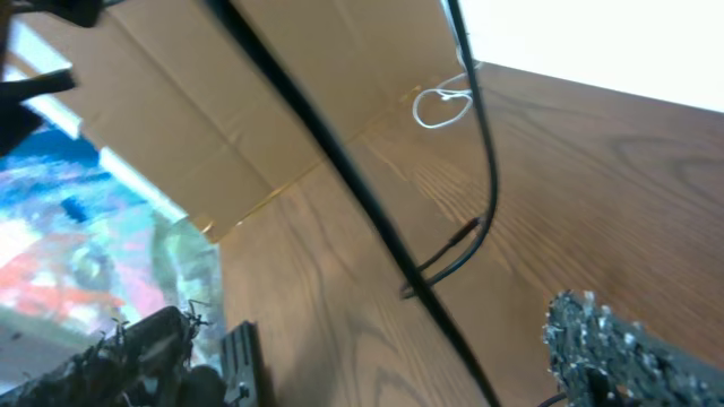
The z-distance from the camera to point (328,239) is 72.0 centimeters.
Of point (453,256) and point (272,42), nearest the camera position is point (453,256).
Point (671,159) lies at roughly 46.8 centimeters from the camera.
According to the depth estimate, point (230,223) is 95.4 centimeters from the camera.
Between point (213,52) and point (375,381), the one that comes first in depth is point (375,381).
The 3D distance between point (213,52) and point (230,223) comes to 41.6 centimeters.
